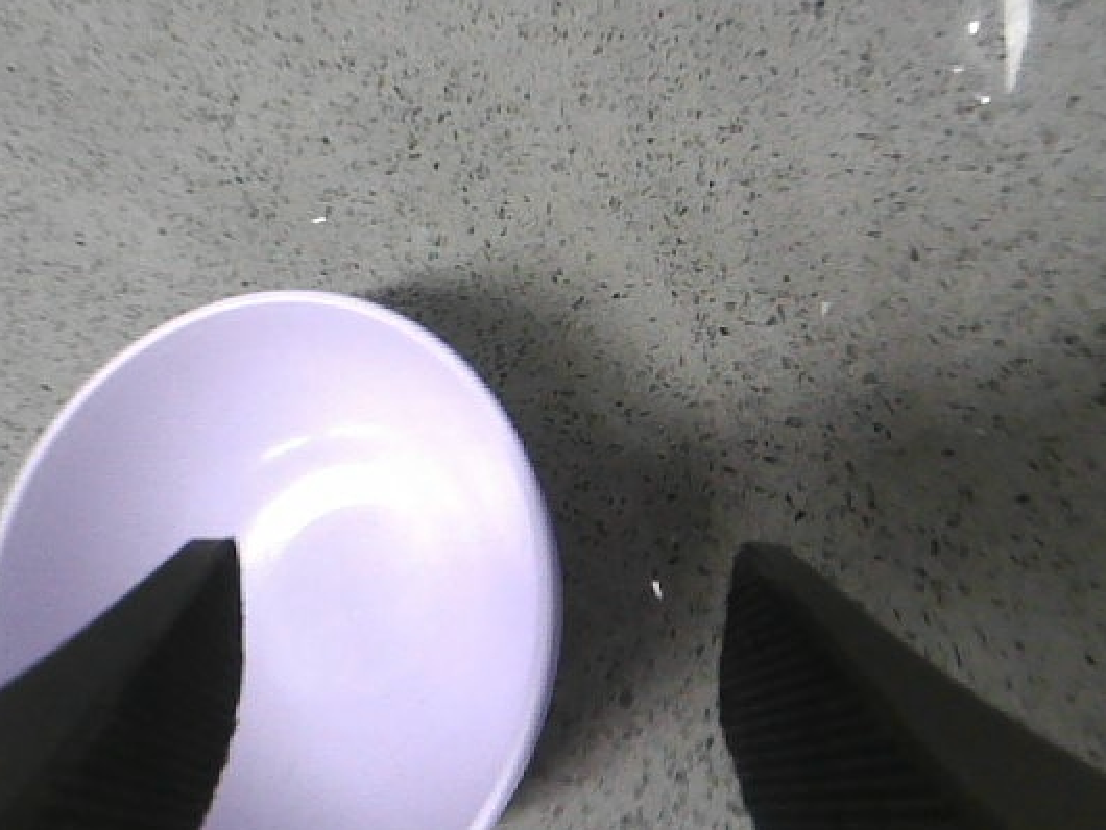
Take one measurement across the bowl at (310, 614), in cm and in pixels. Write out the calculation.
True span ≈ 12.0 cm
Edges: (73, 400), (510, 794)
Apparent span = sqrt((510 - 73)^2 + (794 - 400)^2) = 588 px
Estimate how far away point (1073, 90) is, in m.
0.21
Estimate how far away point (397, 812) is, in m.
0.21
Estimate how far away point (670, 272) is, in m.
0.23
